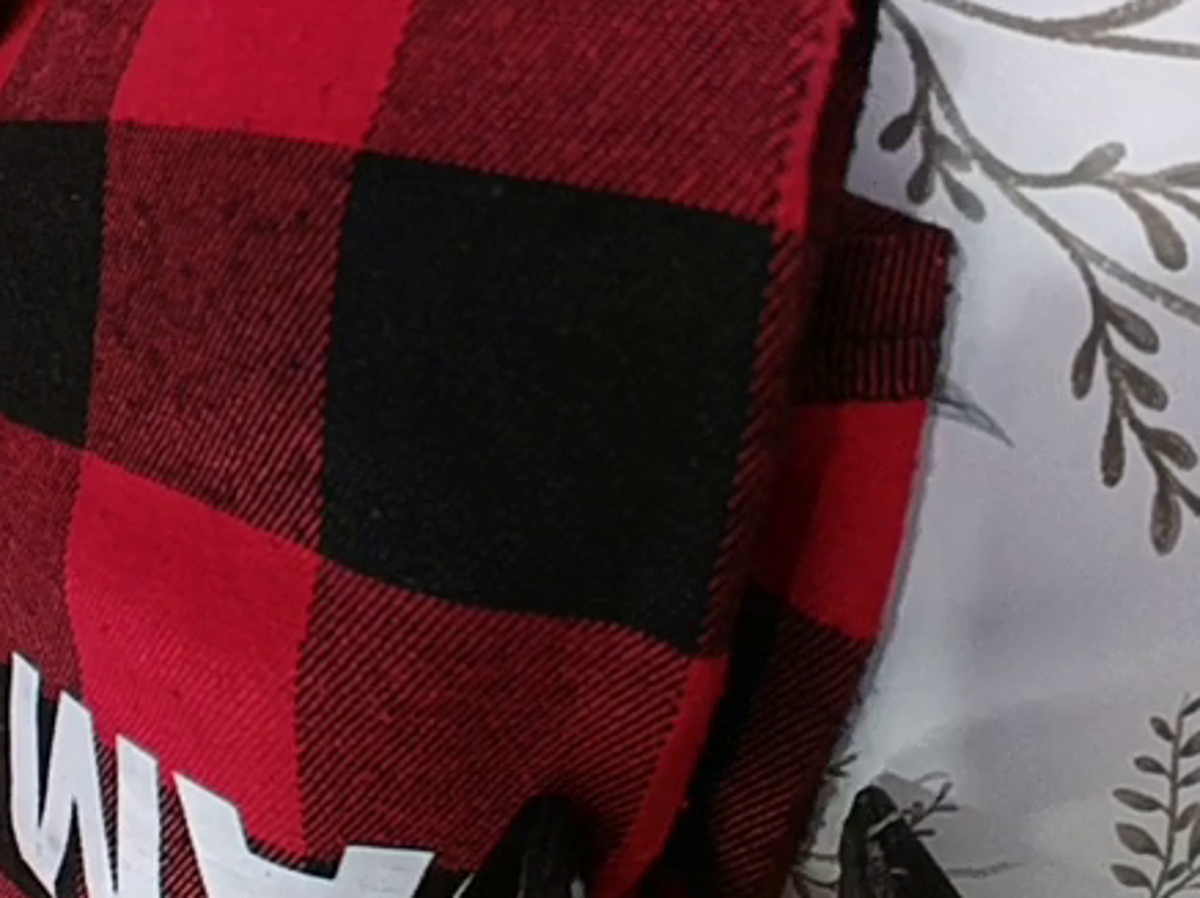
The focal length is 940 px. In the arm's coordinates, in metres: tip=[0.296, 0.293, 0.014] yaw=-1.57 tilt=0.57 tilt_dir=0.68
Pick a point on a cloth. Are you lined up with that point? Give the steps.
Cloth: pixel (377, 377)
Where the gripper would land: (703, 831)
Offset right in the image ~ -0.020 m
Offset up in the image ~ 0.051 m
Image right, in the arm's axes = (cos(yaw), sin(yaw)) = (cos(-1.57), sin(-1.57)) = (0.001, -1.000)
Image up, in the arm's axes = (-sin(yaw), cos(yaw)) = (1.000, 0.001)
Move = offset right * image right + offset up * image up = -0.020 * (0.001, -1.000) + 0.051 * (1.000, 0.001) = (0.051, 0.020) m
Goal = tip + move = (0.296, 0.293) + (0.051, 0.020) = (0.347, 0.313) m
Distance to move = sqrt(0.051**2 + 0.020**2) = 0.055 m
Lined up (within 0.02 m)? 0.055 >= 0.02, so no
